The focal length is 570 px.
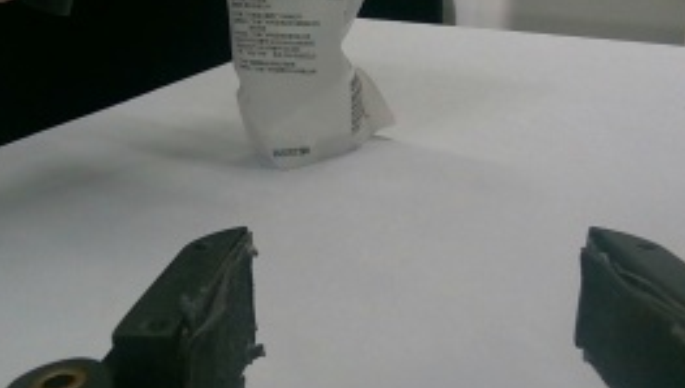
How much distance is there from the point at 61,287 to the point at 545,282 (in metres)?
0.195

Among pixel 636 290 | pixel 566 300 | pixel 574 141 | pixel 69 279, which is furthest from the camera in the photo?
pixel 574 141

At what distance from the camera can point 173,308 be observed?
0.074m

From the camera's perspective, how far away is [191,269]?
0.085 meters

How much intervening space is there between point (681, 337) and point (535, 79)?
14.09 inches

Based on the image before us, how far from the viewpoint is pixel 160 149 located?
1.152ft

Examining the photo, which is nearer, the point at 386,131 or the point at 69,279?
the point at 69,279

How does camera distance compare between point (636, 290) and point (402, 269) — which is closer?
point (636, 290)

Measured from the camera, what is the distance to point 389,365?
0.182 m

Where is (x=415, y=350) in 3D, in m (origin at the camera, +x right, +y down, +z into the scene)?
(0.025, 0.053, 0.187)

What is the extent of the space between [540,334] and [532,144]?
5.91 inches

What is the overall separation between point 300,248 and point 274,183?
6.4 cm

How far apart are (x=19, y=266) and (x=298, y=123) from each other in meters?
0.146

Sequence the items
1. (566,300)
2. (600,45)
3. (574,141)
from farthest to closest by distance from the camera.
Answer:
(600,45) → (574,141) → (566,300)

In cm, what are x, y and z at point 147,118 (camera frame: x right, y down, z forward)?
(-13.4, -5.1, 40.1)

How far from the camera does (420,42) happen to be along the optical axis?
0.503 metres

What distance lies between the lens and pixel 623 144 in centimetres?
30.2

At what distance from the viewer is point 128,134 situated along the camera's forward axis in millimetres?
379

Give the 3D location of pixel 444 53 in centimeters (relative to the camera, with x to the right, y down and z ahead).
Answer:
(8.4, -11.5, 47.2)

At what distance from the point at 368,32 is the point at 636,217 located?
361 mm

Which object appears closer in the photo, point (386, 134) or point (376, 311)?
point (376, 311)

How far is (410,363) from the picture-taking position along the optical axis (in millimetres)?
182

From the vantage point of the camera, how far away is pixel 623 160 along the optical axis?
0.286 m
